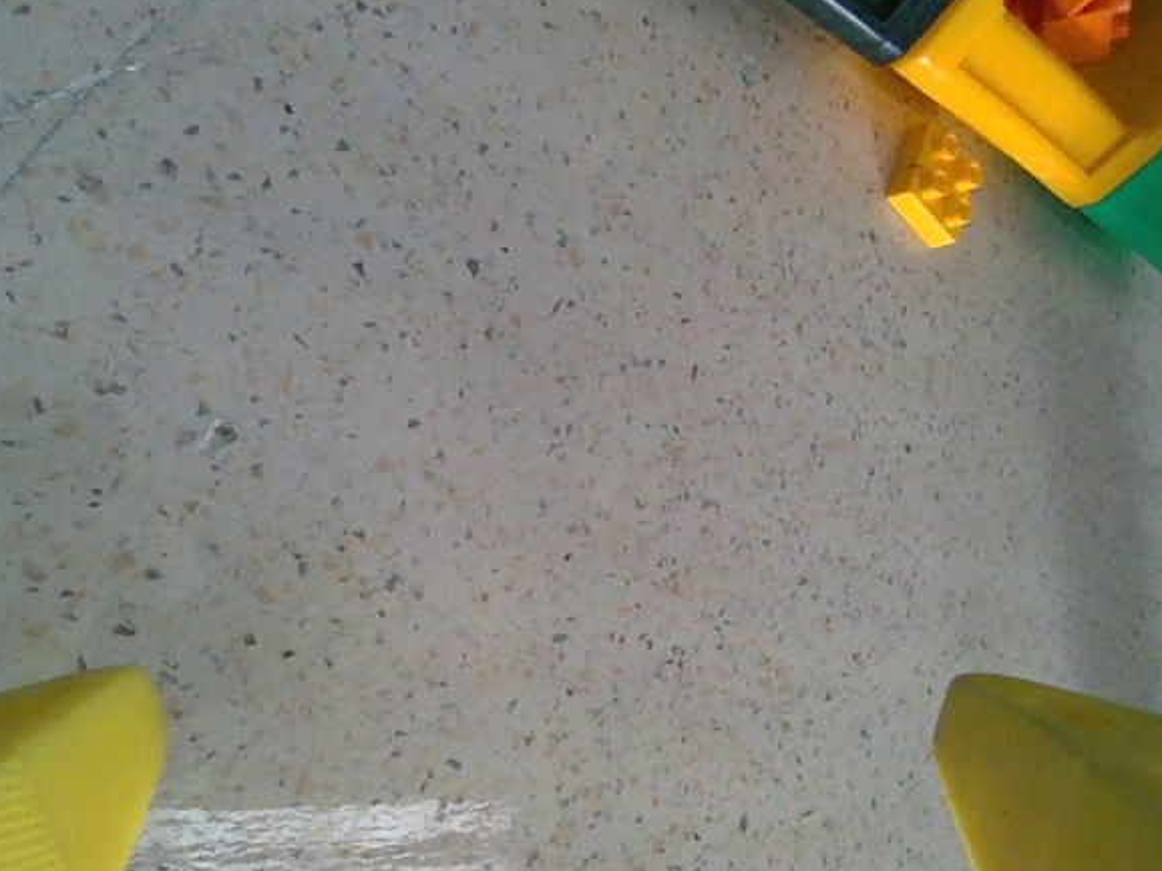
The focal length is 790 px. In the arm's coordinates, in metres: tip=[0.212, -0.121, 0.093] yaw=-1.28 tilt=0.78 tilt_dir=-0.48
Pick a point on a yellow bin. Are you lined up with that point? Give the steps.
Yellow bin: at (1020, 93)
Where the gripper would land if it went straight down: (321, 605)
Offset right in the picture ≈ 0.205 m
Offset up in the picture ≈ 0.147 m
Picture right, in the arm's axes = (cos(yaw), sin(yaw)) = (cos(-1.28), sin(-1.28)) = (0.287, -0.958)
Picture up, in the arm's axes = (-sin(yaw), cos(yaw)) = (0.958, 0.287)
Move = offset right × picture right + offset up × picture up = 0.205 × (0.287, -0.958) + 0.147 × (0.958, 0.287) = (0.200, -0.154) m
Goal = tip + move = (0.212, -0.121) + (0.200, -0.154) = (0.412, -0.275) m
Distance to move = √(0.200² + (-0.154)²) = 0.252 m
Lined up (within 0.02 m)? 0.252 ≥ 0.02, so no
